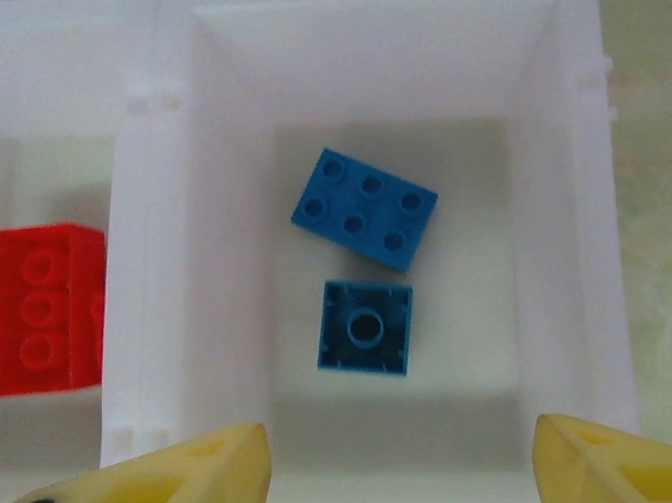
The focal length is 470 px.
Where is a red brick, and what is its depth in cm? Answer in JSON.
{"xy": [43, 310], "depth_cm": 18.0}
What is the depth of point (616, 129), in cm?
19.9
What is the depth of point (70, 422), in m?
0.194
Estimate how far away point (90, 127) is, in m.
0.195
